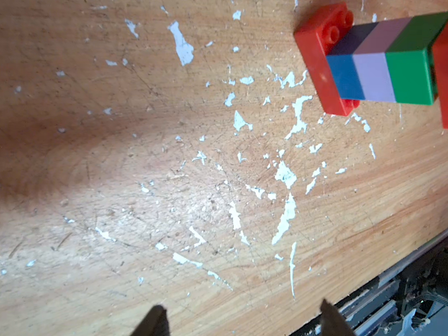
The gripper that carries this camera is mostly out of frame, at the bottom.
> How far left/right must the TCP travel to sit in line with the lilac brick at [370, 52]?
About 7.2 cm right.
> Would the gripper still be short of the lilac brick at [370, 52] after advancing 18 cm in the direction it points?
Nope.
